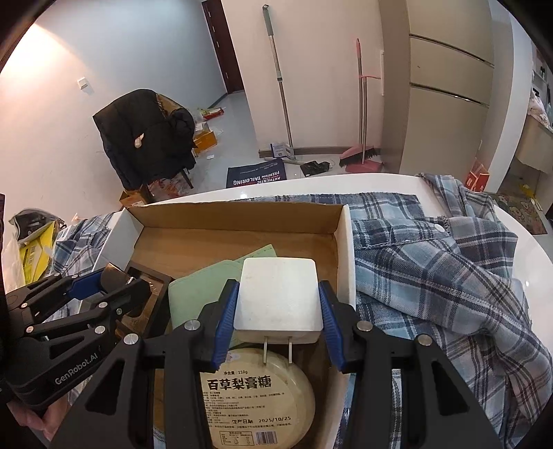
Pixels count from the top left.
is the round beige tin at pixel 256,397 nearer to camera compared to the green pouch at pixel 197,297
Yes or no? Yes
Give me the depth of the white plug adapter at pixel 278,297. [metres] ~0.109 metres
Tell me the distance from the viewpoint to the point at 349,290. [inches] ~4.5 inches
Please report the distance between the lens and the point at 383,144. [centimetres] ~124.1 centimetres
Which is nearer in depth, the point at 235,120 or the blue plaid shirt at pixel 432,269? The blue plaid shirt at pixel 432,269
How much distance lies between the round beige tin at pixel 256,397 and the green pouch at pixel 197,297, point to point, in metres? ~0.085 metres
